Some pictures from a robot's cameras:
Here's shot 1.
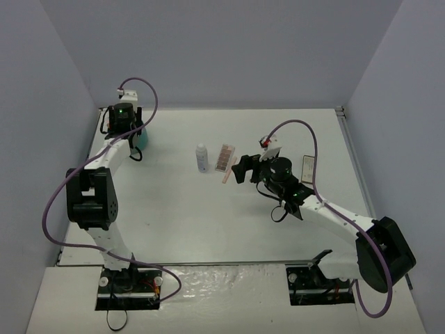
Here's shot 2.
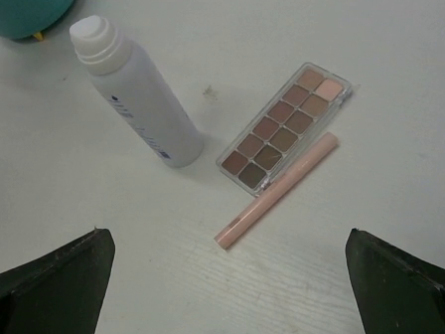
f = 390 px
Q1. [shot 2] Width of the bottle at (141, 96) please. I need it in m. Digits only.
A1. 0.042

